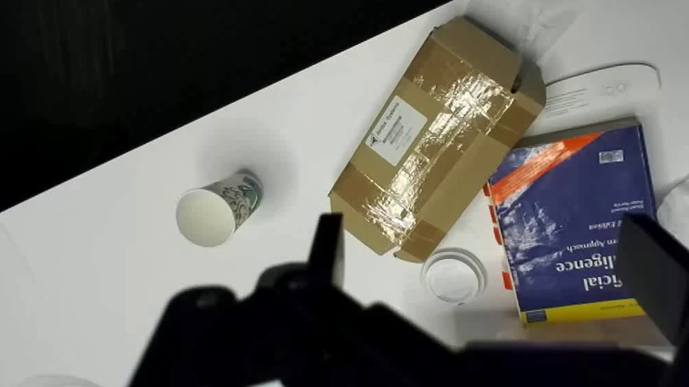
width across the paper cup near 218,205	7.2cm
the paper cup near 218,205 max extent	12.2cm
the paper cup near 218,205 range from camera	66.0cm
